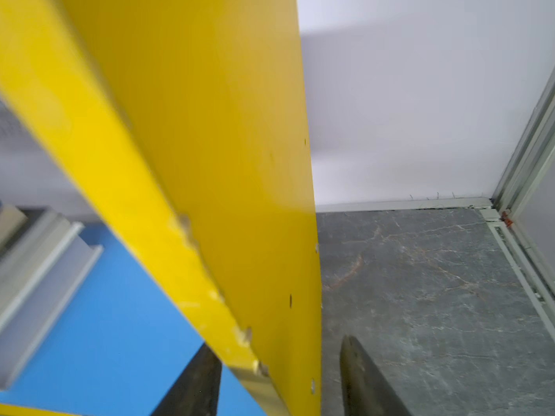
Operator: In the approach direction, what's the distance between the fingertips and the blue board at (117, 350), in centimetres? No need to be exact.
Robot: 10 centimetres
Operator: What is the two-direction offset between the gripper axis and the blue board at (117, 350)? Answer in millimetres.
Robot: 151 millimetres left / 142 millimetres down
